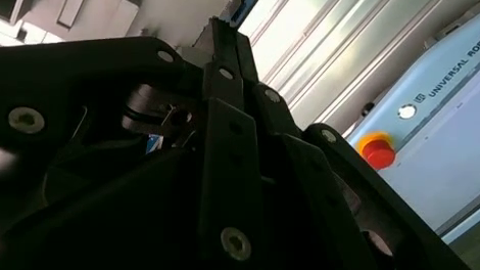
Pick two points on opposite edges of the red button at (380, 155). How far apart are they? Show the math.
True span ≈ 2.9 cm
Endpoints: (370, 142), (388, 165)
Span in the image = √((388 − 370)² + (165 − 142)²) = 29 px
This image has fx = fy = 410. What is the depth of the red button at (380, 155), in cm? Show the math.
Distance from the camera = focal length × true span ÷ span in the image = 410 × 2.9 ÷ 29 = 41.0 cm
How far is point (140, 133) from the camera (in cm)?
11.2
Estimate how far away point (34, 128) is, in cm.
7.4
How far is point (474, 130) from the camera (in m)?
0.412
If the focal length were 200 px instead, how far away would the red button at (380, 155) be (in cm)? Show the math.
Distance from the camera = focal length × true span ÷ span in the image = 200 × 2.9 ÷ 29 = 20.0 cm
